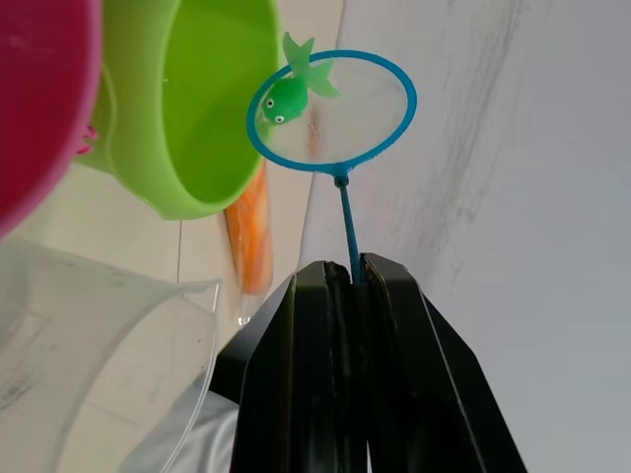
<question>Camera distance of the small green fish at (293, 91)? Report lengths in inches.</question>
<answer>approximately 7.4 inches</answer>
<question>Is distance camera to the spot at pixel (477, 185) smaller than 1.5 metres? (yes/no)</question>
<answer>yes</answer>
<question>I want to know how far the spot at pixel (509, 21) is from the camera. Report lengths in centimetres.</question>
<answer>approximately 55.2 centimetres</answer>
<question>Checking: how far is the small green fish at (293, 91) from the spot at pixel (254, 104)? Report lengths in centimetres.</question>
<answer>approximately 2.0 centimetres</answer>
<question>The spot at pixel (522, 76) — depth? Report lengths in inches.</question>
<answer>approximately 22.3 inches</answer>
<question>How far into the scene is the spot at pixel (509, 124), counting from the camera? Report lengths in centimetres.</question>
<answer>approximately 59.2 centimetres</answer>
